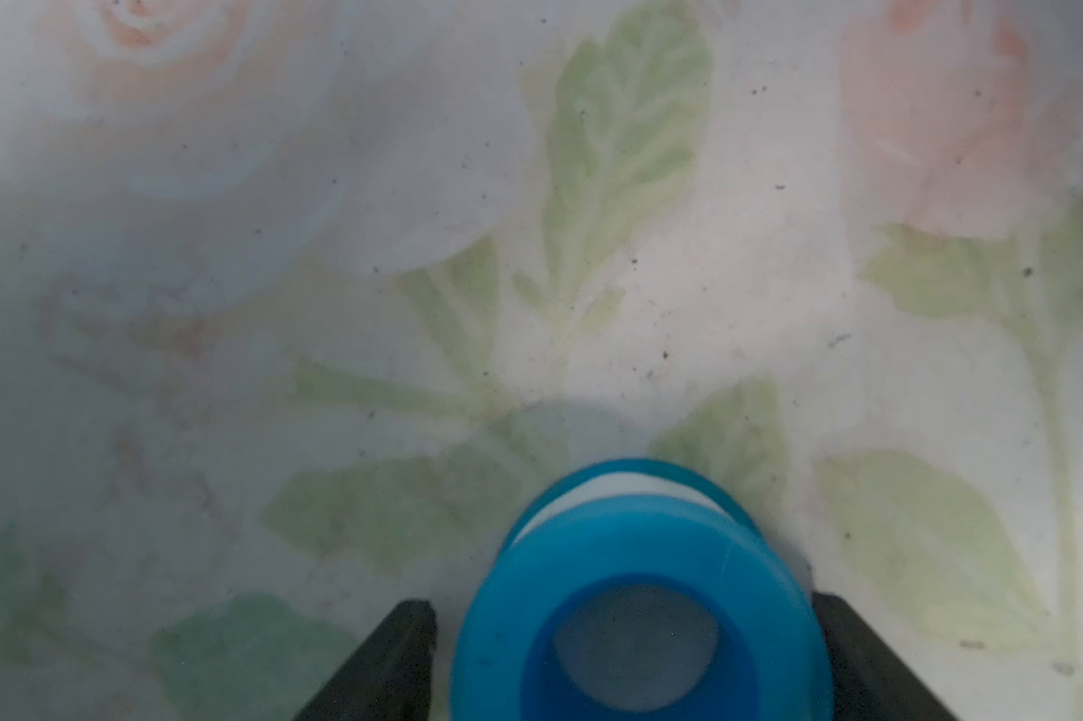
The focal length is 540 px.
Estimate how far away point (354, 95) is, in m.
0.10
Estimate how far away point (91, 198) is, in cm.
10.0
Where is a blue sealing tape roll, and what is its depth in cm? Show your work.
Position in the image: (631, 521)
Endpoints: (472, 603), (809, 603)
Size in the image = 809 - 472 = 337 px
Real size: about 4.8 cm
Distance = focal length * real size / size in the image = 540 * 4.8 / 337 = 7.7 cm
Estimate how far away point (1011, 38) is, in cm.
10.0
